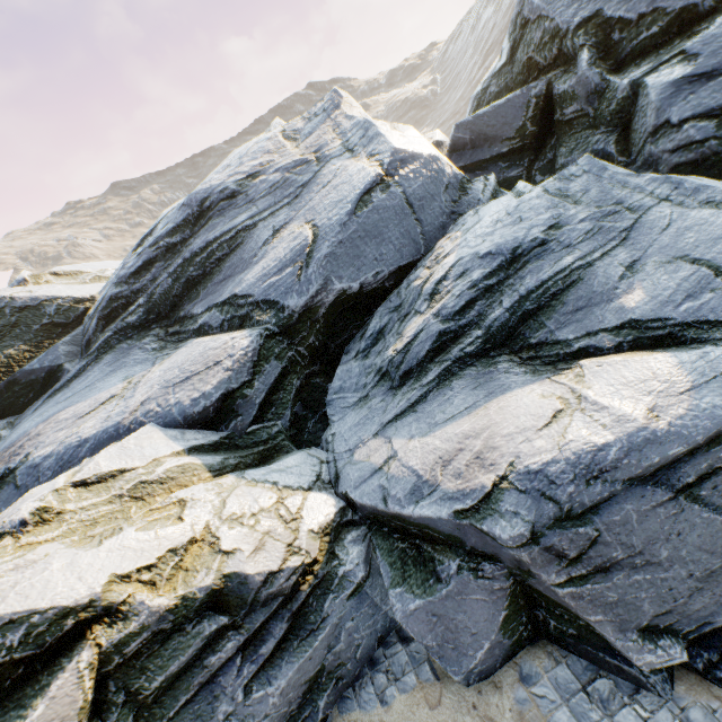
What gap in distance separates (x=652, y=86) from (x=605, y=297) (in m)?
5.25

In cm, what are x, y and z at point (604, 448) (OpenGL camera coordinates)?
(216, -78, -321)

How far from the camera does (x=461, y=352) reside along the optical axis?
5.27 meters

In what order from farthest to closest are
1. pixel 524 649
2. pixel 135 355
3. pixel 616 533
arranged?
1. pixel 135 355
2. pixel 524 649
3. pixel 616 533

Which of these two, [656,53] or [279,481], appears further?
[656,53]

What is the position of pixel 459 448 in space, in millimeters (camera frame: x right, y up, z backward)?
(1128, -999, -4125)

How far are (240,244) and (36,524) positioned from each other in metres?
7.58

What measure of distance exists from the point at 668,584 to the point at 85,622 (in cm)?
545

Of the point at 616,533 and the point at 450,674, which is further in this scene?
the point at 450,674

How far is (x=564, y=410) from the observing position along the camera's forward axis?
12.3 feet

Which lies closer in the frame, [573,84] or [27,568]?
[27,568]

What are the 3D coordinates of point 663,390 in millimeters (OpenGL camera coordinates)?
(2748, -271, -3275)

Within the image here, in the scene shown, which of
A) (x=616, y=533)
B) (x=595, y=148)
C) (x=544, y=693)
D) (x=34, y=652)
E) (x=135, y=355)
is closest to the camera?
(x=616, y=533)

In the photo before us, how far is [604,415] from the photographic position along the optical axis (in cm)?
344

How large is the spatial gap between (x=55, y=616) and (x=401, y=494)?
3.55m

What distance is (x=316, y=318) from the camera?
7.09m

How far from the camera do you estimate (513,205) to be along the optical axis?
21.1 feet

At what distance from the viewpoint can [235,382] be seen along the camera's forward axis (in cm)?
612

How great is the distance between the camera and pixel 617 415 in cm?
336

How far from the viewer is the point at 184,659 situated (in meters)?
3.77

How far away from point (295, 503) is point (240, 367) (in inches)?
98.0

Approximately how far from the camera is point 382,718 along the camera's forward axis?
4043mm

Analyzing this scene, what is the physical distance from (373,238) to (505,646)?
6.67m
